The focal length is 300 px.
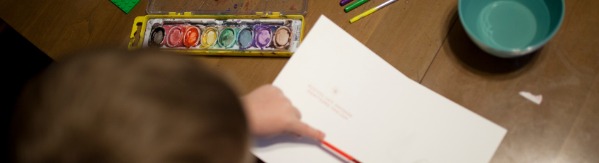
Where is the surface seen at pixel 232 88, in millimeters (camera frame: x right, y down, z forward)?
(-70, 8, 310)

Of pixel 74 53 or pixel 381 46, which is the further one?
pixel 381 46

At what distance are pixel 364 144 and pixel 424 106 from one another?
4.5 inches

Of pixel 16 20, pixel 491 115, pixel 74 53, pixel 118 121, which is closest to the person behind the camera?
pixel 118 121

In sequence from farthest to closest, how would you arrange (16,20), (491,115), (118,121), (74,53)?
(16,20), (491,115), (74,53), (118,121)

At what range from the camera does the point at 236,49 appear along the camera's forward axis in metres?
0.54

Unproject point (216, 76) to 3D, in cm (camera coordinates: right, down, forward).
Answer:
(-8, 0, 30)

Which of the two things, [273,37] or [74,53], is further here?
[273,37]

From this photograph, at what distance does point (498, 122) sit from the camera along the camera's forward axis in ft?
1.51

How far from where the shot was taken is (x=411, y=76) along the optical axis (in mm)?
494

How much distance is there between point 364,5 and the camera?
0.54m

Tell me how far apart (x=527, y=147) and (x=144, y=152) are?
52cm

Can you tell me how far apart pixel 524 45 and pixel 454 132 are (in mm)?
174

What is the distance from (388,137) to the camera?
1.51ft

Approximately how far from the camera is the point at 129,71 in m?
0.26

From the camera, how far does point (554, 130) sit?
0.45m

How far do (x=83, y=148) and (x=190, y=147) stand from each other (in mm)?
83

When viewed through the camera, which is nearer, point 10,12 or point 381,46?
point 381,46

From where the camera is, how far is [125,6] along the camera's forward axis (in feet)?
2.03

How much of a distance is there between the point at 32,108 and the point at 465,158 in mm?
523

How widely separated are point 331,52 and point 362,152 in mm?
171

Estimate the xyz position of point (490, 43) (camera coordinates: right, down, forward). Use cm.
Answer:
(30, -6, 47)

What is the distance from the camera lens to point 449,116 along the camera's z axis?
1.51 ft
